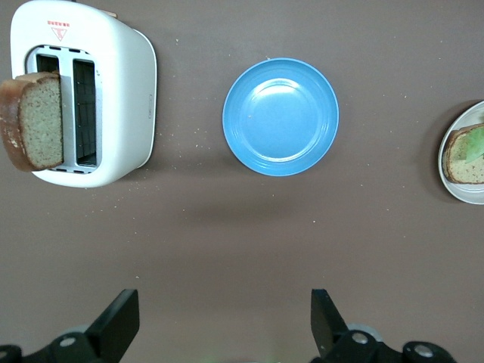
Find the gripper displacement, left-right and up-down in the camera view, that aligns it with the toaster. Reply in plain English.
The in-plane displacement between the gripper axis and the toaster amounts to 0.16 metres to the left and 0.19 metres up.
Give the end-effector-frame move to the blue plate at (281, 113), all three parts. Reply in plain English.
The displacement from the fingertips to the blue plate in the end-effector frame is 0.07 metres to the right, 0.16 metres up and 0.36 metres forward.
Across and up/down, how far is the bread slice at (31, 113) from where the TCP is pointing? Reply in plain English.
The in-plane displacement between the gripper axis and the bread slice at (31, 113) amounts to 0.21 metres to the left and 0.13 metres up.
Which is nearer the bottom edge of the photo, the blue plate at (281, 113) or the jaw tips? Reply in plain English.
The jaw tips are closer to the bottom edge than the blue plate at (281, 113).
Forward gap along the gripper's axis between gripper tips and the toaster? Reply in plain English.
The remaining forward travel before the fingers are even with the toaster is 0.19 metres.
